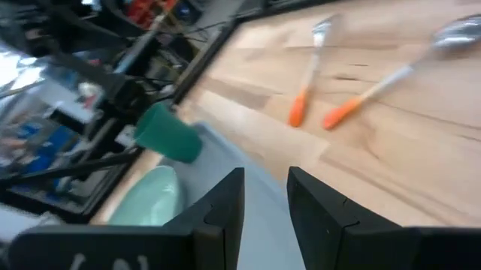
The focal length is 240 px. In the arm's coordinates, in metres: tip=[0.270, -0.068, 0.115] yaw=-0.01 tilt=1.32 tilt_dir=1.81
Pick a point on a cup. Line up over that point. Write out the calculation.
Cup: pixel (164, 135)
Going straight down, the gripper lands at: (383, 261)
Gap right in the picture ≈ -0.223 m
Gap up in the picture ≈ 0.232 m
Picture right, in the arm's axes = (cos(yaw), sin(yaw)) = (cos(-0.01), sin(-0.01)) = (1.000, -0.010)
Picture up, in the arm's axes = (-sin(yaw), cos(yaw)) = (0.010, 1.000)
Move = gap right * picture right + gap up * picture up = -0.223 * (1.000, -0.010) + 0.232 * (0.010, 1.000) = (-0.221, 0.234) m
New position = tip + move = (0.270, -0.068) + (-0.221, 0.234) = (0.049, 0.166) m
Distance to move = sqrt((-0.221)^2 + 0.234^2) = 0.322 m
Lined up to begin with (within 0.02 m)? 0.322 >= 0.02, so no
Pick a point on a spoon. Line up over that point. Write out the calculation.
Spoon: pixel (460, 34)
Going straight down, the gripper lands at: (383, 261)
Gap right in the picture ≈ 0.140 m
Gap up in the picture ≈ 0.149 m
Picture right, in the arm's axes = (cos(yaw), sin(yaw)) = (cos(-0.01), sin(-0.01)) = (1.000, -0.010)
Picture up, in the arm's axes = (-sin(yaw), cos(yaw)) = (0.010, 1.000)
Move = gap right * picture right + gap up * picture up = 0.140 * (1.000, -0.010) + 0.149 * (0.010, 1.000) = (0.141, 0.148) m
New position = tip + move = (0.270, -0.068) + (0.141, 0.148) = (0.411, 0.080) m
Distance to move = sqrt(0.141^2 + 0.148^2) = 0.204 m
Lined up to begin with (within 0.02 m)? 0.204 >= 0.02, so no
